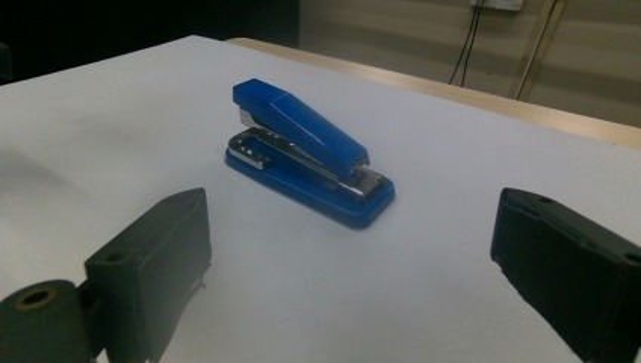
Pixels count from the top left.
Q1. closer to camera: the surface at [349, 336] or the surface at [103, 142]?
A1. surface at [349, 336]

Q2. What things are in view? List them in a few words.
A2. Stapler, table, gripper fingers, wall, cables

Q3. Need depth of the surface at [372, 207] from the camera. Measure in cm.
A3. 20.9

Q4. Is it the case that the surface at [91, 73] lies farther from the camera than the surface at [301, 153]? Return a boolean.
A4. True

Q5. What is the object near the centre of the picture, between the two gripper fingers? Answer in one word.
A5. Stapler

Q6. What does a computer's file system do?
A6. It organises how files are stored on a drive and how they are found again.

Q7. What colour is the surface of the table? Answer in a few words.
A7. White or pale grey

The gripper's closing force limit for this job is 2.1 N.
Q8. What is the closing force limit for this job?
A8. The closing force limit is 2.1 N.

